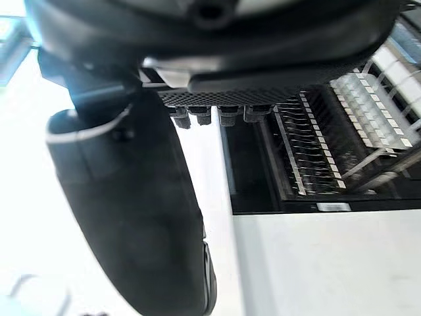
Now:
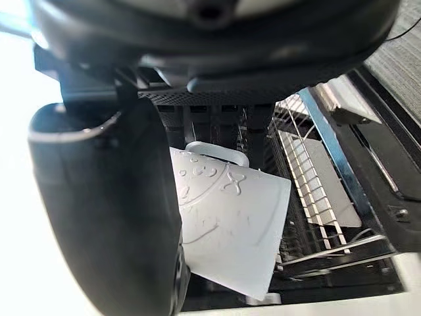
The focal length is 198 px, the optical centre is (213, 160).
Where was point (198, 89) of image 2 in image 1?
on the gripper
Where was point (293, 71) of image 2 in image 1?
on the gripper
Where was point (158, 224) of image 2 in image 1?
on the gripper
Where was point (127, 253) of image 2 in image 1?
on the gripper
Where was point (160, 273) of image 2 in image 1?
on the gripper
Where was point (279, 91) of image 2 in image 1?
on the gripper
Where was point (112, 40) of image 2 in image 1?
on the gripper
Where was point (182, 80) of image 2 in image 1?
on the gripper
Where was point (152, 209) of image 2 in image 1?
on the gripper
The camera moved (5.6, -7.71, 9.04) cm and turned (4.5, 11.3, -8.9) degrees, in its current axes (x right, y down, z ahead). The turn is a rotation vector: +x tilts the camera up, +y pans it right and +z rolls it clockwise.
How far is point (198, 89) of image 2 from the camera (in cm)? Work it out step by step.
Match in image 1: it moves with the camera, so can't triangulate
Depth by eye ≈ 6.0 cm
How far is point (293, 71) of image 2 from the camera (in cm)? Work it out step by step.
Match in image 1: it moves with the camera, so can't triangulate
Depth by eye ≈ 5.2 cm
